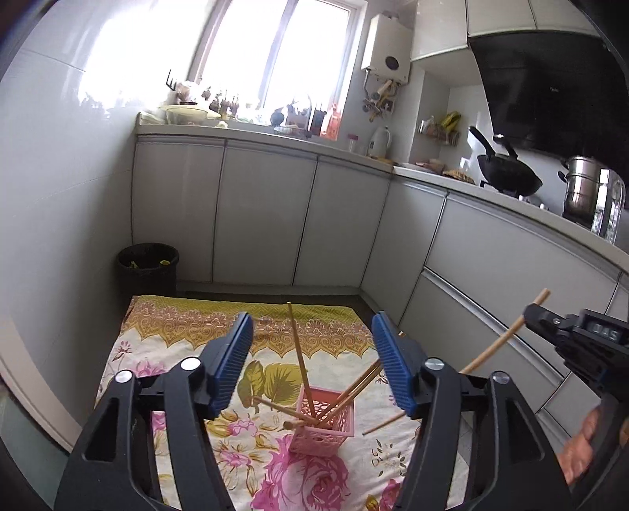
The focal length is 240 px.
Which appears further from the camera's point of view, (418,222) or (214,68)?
(214,68)

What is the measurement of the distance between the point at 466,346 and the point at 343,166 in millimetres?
904

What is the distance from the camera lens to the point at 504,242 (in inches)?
23.26

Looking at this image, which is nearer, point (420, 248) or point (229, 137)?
point (229, 137)

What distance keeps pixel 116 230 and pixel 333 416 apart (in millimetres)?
930

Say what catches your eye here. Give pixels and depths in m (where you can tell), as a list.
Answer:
- wok (507, 177): 0.702 m
- steel pot (581, 188)
- single chopstick (499, 341)
- black waste bin (147, 271): 0.654 m
- pink lattice basket (326, 428)
- floral cloth (177, 346): 0.406 m

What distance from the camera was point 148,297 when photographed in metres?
0.51

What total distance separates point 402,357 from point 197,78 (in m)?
1.80

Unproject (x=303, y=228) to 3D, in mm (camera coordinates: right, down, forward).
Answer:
(-52, -133, 1117)

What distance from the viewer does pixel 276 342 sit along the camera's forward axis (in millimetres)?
509

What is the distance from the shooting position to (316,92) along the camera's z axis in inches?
56.53

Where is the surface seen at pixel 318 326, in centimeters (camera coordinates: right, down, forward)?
(1.0, 17.4, 59.1)

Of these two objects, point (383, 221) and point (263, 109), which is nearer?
point (383, 221)

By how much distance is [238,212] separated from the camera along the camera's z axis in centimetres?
98.4

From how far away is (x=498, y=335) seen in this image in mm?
576

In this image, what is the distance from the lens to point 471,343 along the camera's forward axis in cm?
67.1

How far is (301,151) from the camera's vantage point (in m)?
0.96

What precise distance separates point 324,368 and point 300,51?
1.89 meters
